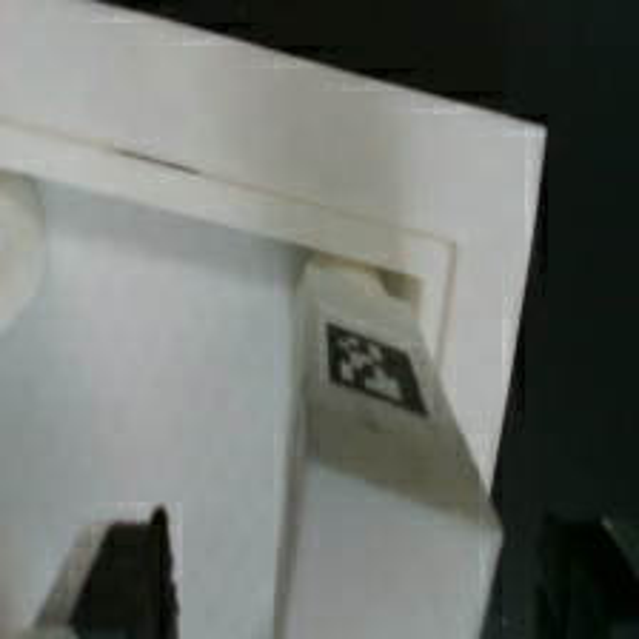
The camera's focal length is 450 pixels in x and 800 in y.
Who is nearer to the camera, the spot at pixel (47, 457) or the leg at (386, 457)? the leg at (386, 457)
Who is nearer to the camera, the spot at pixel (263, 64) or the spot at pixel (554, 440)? the spot at pixel (263, 64)
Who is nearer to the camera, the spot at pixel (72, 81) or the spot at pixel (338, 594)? the spot at pixel (338, 594)
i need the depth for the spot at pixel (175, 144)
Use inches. 4.7 inches
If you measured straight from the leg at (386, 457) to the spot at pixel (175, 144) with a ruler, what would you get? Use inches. 3.1 inches
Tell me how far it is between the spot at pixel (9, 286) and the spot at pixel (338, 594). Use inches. 4.7 inches
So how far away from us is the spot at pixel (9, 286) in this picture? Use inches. 5.3 inches
